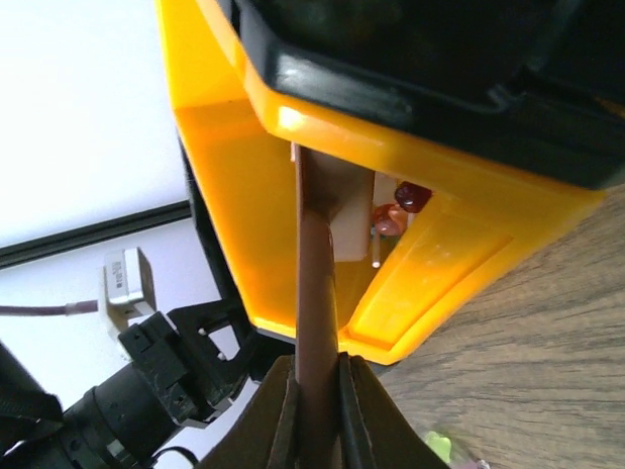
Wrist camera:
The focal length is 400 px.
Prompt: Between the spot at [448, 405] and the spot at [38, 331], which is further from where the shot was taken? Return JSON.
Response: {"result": "spot at [38, 331]"}

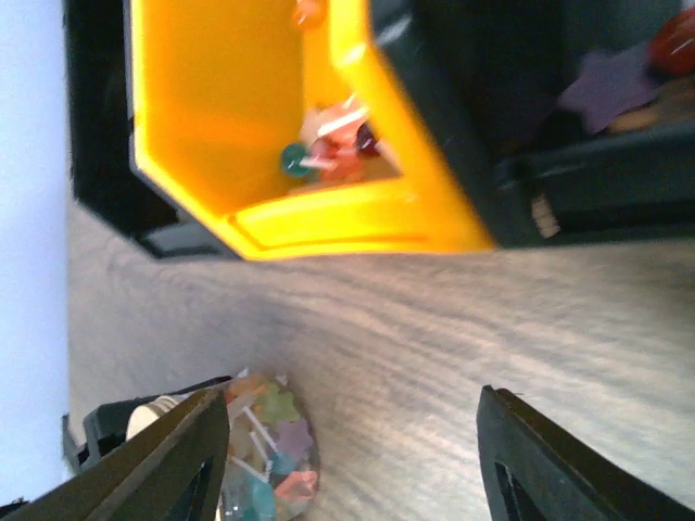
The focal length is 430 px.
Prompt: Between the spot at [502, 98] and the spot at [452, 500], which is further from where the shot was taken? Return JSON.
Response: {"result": "spot at [452, 500]"}

